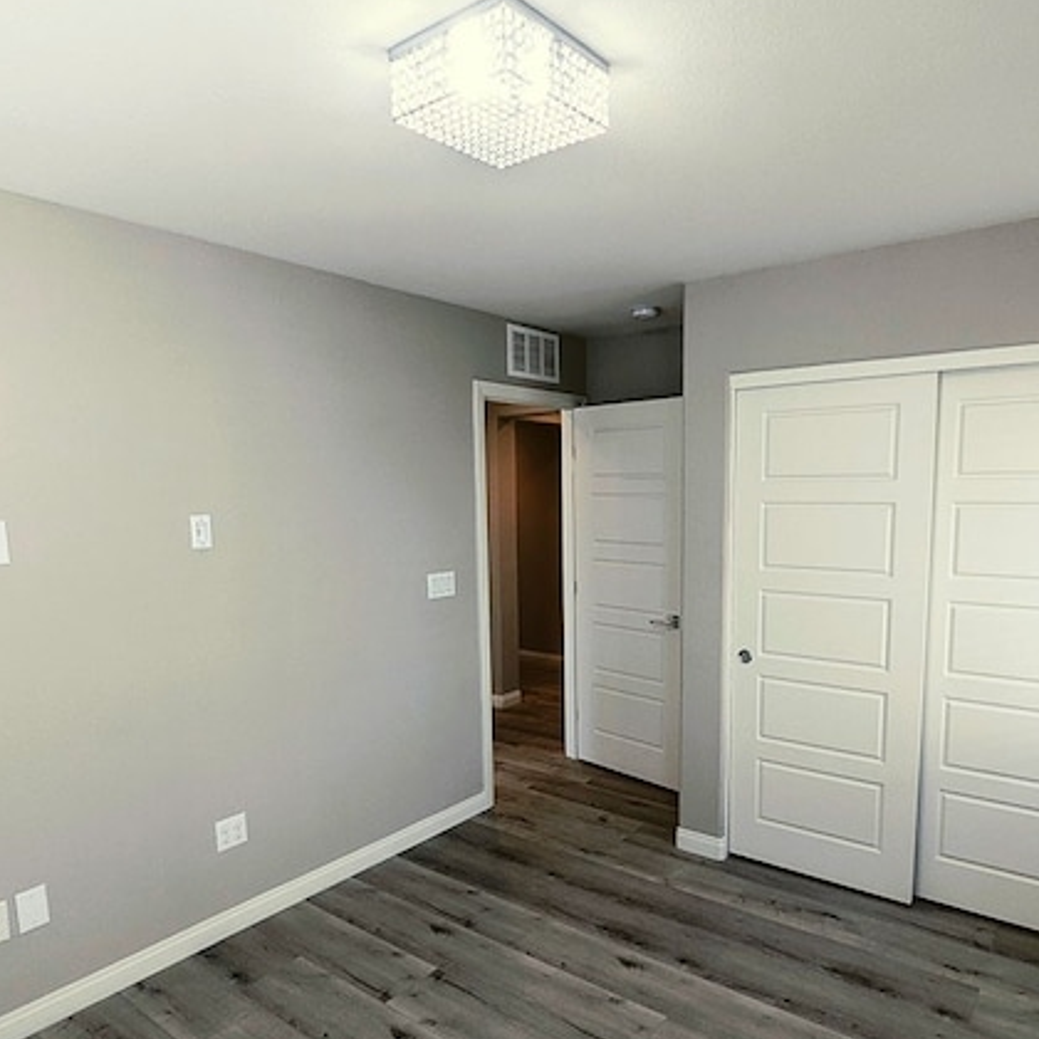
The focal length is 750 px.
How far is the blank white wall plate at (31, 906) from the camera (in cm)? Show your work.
Edges: (31, 887), (31, 931)
Actual span ≈ 13.2 cm
Span in the image = 931 − 887 = 44 px
Distance = focal length × actual span / span in the image = 750 × 13.2 / 44 = 225.0 cm
